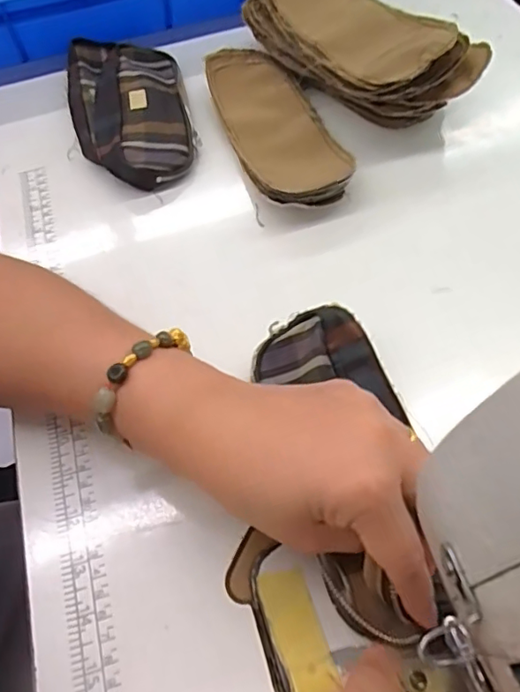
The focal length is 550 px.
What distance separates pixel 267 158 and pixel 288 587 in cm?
31.8

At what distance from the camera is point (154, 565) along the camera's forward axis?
0.29 meters

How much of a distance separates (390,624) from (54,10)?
1.882 ft

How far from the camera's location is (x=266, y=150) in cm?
44.5

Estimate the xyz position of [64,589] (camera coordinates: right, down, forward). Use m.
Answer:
(-0.103, 0.127, 0.284)

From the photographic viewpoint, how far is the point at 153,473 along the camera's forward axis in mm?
316

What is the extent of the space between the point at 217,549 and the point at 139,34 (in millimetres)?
520

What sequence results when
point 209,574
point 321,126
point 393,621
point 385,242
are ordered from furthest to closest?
point 321,126
point 385,242
point 209,574
point 393,621

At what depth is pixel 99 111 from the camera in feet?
1.50

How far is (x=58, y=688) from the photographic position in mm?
262

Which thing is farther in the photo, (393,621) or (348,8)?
(348,8)

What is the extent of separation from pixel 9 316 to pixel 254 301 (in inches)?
6.89

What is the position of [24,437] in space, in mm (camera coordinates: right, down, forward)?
(-145, 56, 326)

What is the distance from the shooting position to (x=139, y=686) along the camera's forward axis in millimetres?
264

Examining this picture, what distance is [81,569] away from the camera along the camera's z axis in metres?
0.29

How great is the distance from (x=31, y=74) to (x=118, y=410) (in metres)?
0.43

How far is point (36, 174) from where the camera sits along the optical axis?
1.467ft

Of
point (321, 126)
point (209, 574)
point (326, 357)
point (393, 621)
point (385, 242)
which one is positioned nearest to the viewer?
point (393, 621)

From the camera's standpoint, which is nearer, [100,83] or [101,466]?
[101,466]

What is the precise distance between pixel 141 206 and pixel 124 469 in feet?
0.71

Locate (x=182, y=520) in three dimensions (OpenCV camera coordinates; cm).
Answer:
(-4.4, 9.6, 30.4)

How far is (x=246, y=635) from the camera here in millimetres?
276
